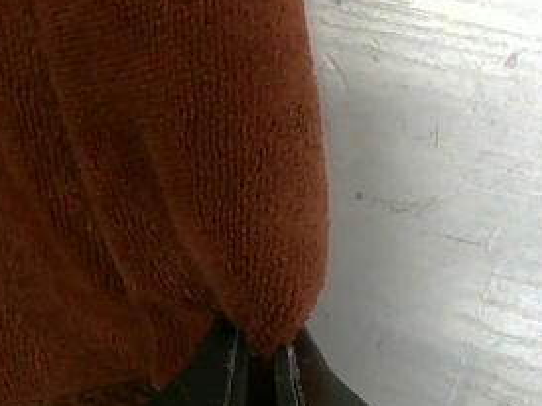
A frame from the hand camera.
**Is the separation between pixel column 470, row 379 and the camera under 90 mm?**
No.

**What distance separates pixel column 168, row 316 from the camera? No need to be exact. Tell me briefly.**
Estimated at 147 mm.

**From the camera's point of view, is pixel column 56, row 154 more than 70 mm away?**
Yes.

